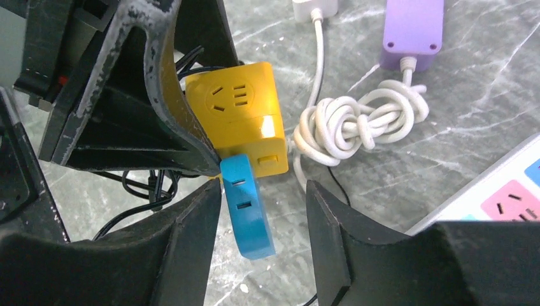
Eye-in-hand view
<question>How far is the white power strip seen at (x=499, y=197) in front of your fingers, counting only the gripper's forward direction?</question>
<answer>23 mm</answer>
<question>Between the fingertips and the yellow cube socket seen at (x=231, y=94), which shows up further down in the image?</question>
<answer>The fingertips</answer>
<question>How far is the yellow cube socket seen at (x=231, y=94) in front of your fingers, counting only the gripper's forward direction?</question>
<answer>57 mm</answer>
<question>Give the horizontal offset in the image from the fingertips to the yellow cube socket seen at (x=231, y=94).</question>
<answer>Left: 22 mm</answer>
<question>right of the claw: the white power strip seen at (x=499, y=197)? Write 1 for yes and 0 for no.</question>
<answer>1</answer>
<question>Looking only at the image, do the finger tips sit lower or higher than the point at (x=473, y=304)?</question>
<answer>Higher</answer>
